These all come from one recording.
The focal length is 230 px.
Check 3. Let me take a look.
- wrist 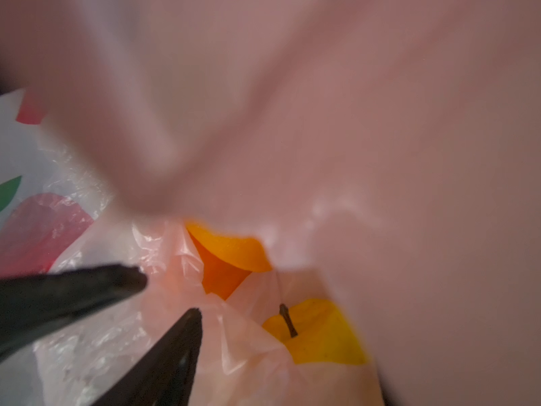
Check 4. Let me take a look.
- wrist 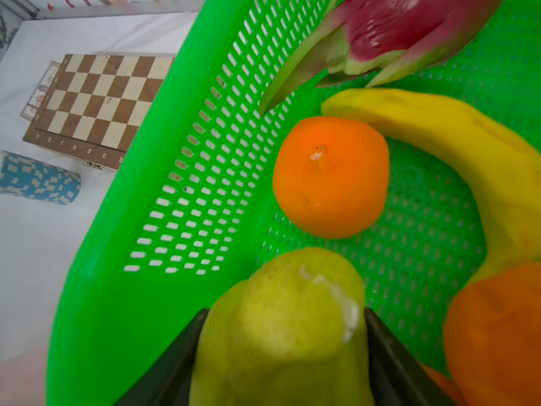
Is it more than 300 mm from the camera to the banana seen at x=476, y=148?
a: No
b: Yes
a
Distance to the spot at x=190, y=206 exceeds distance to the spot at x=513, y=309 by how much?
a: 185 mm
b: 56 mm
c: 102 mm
b
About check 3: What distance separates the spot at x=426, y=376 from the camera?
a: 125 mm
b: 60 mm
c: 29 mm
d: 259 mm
b
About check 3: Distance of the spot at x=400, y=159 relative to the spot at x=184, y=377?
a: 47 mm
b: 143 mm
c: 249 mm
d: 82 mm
b
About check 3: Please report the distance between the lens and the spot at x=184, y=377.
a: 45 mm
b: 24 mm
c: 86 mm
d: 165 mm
c
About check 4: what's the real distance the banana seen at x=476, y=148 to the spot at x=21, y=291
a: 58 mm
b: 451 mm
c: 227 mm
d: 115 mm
b
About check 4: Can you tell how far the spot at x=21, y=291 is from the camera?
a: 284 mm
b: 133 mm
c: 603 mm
a
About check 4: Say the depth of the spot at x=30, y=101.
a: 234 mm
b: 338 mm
b
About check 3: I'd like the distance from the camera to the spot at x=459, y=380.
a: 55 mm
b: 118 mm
b
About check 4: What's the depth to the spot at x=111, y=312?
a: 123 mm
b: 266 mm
a
